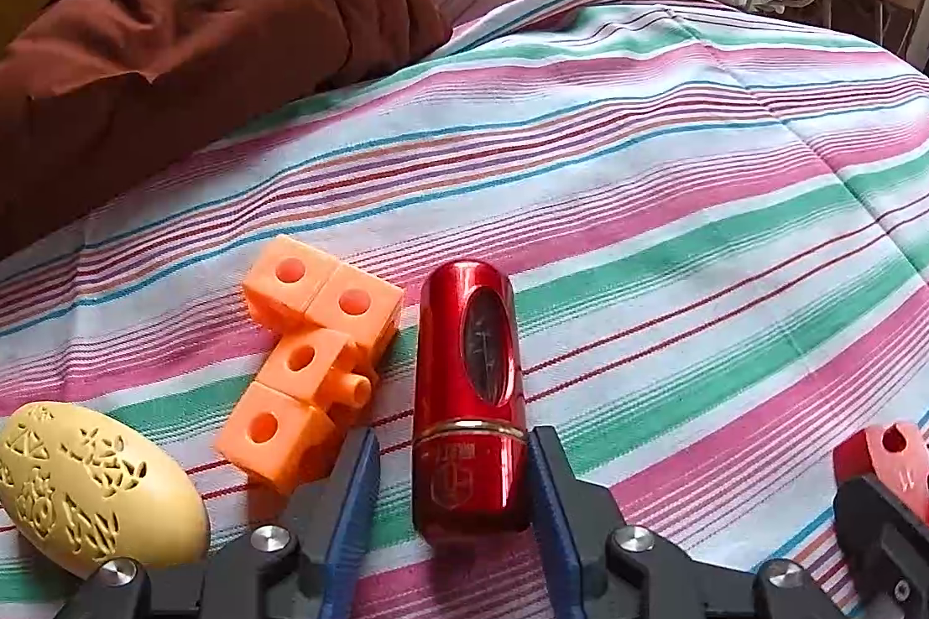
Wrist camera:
If the camera image were flipped horizontally, on which side of the yellow carved egg seen at x=97, y=490 would the red metal cylinder seen at x=468, y=399 appear, right or left?
[A] right
[B] left
Answer:
B
From the camera's angle, does the yellow carved egg seen at x=97, y=490 head right if it's pushed at the red metal cylinder seen at x=468, y=399?
[A] yes
[B] no
Answer:
A
